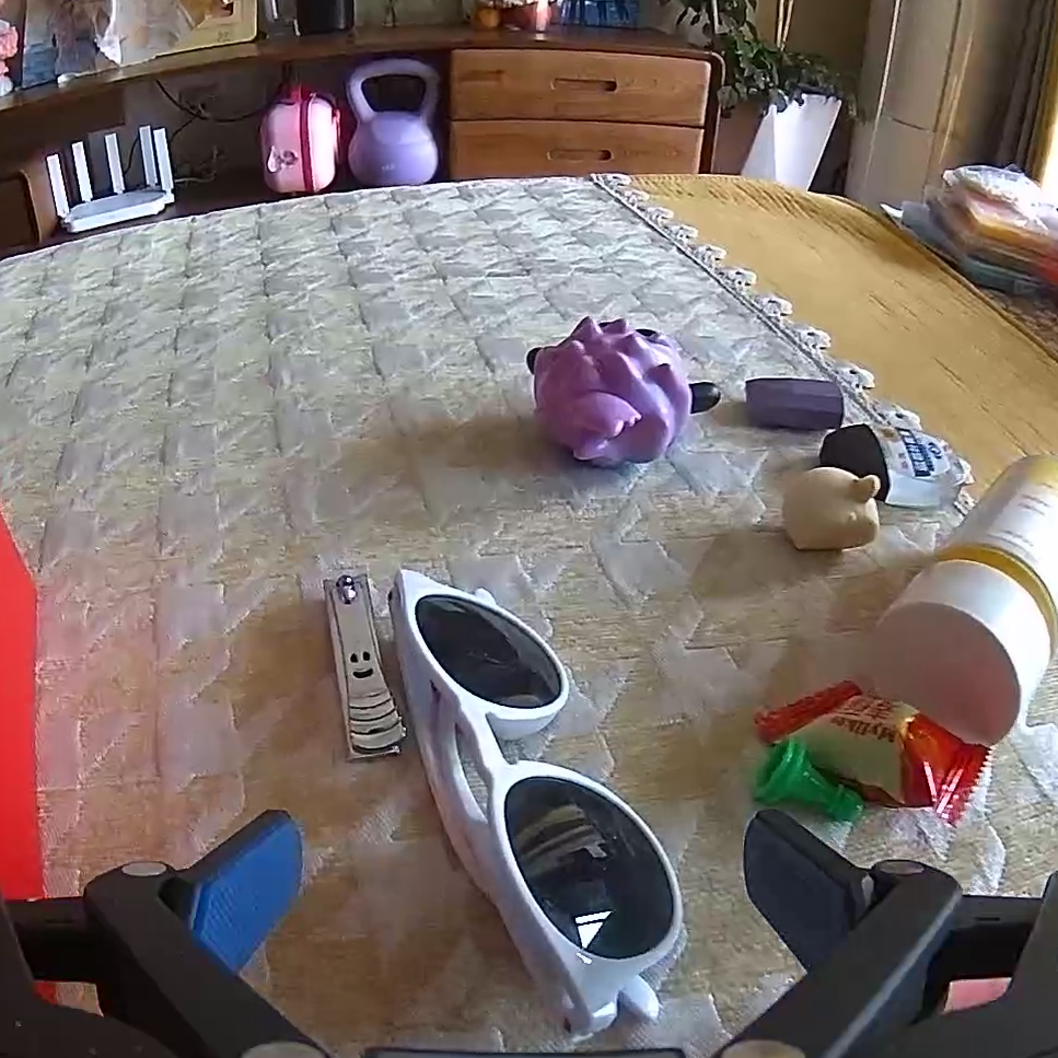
Prompt: With a gradient filter shading the lower part of the frame, which of the red snack packet at <900, 758> or the purple spiky toy receives heavier shading?
[A] the red snack packet
[B] the purple spiky toy
Response: [A] the red snack packet

Prompt: If the image were displayed upside down on a monitor, which of the purple spiky toy or the red snack packet at <900, 758> would a viewer see further down the screen?
[A] the purple spiky toy
[B] the red snack packet
Response: [A] the purple spiky toy

Prompt: If someone looked at this image through the back of the sheet, on which side of the red snack packet at <900, 758> would they see the purple spiky toy, left or right?
[A] right
[B] left
Response: [A] right

Prompt: If a robot correctly reported which side of the red snack packet at <900, 758> the purple spiky toy is on, what did it report, left or right?
[A] right
[B] left
Response: [B] left

